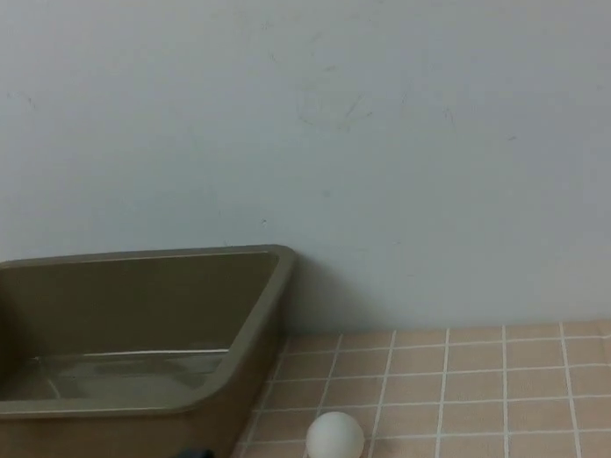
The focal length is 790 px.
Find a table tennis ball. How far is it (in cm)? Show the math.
Pixel: (334, 437)
Endpoints: (306, 441), (363, 441)
Size in the image = 363 - 306 = 57 px
Physical size ≈ 3.8 cm
Depth = focal length × physical size / size in the image = 790 × 3.8 / 57 = 52.7 cm
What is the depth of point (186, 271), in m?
0.681
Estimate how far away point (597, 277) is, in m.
0.654
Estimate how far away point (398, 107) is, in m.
0.602
